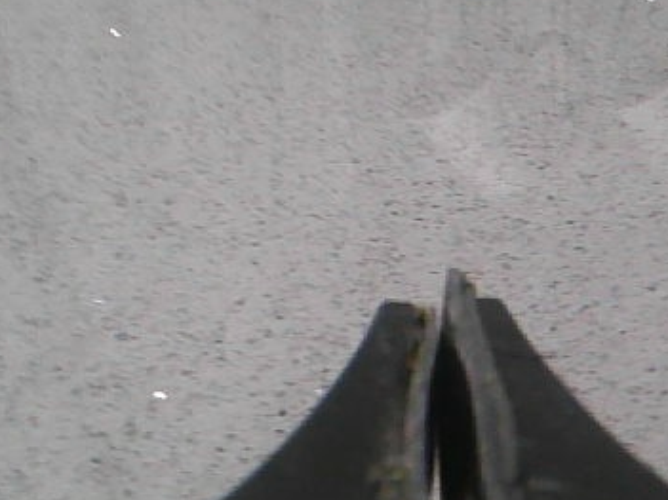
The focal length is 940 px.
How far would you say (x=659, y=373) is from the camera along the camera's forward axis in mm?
303

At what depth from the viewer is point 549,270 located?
34.5 cm

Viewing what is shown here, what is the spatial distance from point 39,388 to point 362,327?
104mm

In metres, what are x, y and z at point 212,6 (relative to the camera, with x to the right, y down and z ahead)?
(-0.070, -0.140, 0.541)

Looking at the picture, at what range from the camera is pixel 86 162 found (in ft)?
1.376

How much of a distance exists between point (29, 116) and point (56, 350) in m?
0.163

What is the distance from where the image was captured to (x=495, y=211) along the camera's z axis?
0.375 meters

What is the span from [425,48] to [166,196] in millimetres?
173

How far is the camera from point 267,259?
1.183ft

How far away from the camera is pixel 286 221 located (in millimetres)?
378

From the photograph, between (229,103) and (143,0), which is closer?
(229,103)

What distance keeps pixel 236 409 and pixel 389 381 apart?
0.219 m

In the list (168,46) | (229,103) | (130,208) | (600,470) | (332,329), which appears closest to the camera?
(600,470)

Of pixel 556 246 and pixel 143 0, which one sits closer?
pixel 556 246

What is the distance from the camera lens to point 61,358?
12.83 inches

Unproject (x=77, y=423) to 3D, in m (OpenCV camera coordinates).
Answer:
(-0.077, 0.051, 0.304)

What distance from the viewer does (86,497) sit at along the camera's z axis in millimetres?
283

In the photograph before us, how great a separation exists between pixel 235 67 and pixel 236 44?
0.082 ft

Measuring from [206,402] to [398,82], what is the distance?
216mm

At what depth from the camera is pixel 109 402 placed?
1.016ft

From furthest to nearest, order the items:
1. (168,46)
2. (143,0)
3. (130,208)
(143,0) → (168,46) → (130,208)

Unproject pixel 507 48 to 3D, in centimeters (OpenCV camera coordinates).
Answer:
(9.2, -10.7, 48.8)

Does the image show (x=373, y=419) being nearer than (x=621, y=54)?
Yes
